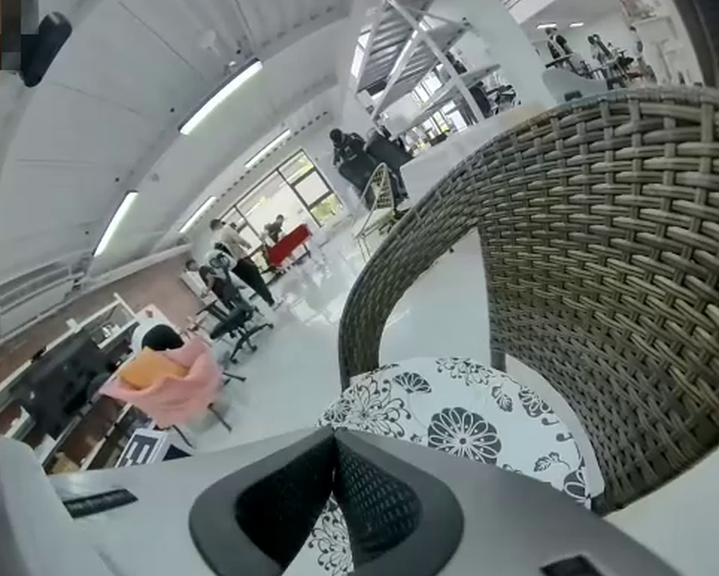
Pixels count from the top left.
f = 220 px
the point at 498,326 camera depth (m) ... 0.259
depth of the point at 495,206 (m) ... 0.209
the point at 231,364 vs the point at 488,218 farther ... point at 231,364
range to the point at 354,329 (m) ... 0.388
